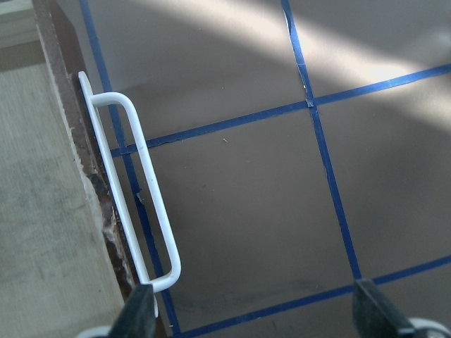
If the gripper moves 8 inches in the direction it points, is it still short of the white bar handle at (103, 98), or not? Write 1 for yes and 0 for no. 0
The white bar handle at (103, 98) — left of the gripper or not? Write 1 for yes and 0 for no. 1
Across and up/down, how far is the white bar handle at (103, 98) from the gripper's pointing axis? 4.2 inches to the left and 4.0 inches up
